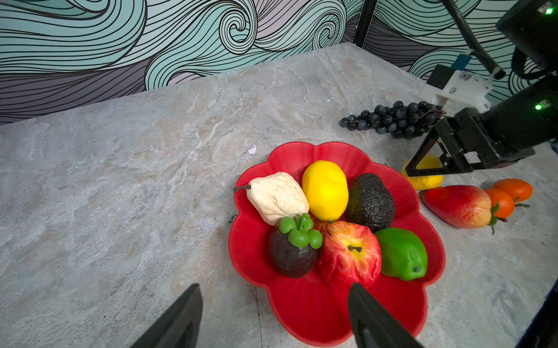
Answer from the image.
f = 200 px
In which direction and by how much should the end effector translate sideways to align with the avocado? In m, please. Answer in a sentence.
The left-right offset of the avocado with respect to the end effector is 0.124 metres to the right.

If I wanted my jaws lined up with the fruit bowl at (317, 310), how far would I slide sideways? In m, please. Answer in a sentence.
The lateral offset of the fruit bowl from the gripper fingertips is 0.046 metres to the right.

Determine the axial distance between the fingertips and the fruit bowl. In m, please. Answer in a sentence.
Along the tool axis, the fruit bowl sits beyond the tool tip by 0.063 metres.

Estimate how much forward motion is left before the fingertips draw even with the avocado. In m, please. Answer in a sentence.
The forward offset of the avocado from the gripper's fingertips along the gripper's axis is 0.145 metres.

